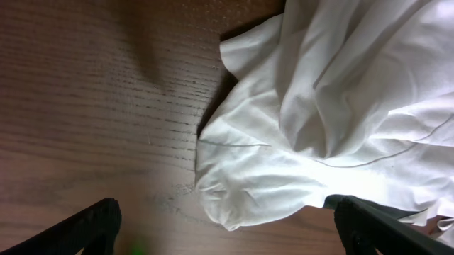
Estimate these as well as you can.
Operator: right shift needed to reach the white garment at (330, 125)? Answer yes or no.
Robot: Yes
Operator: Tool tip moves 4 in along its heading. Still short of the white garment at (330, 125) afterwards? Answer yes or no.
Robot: No
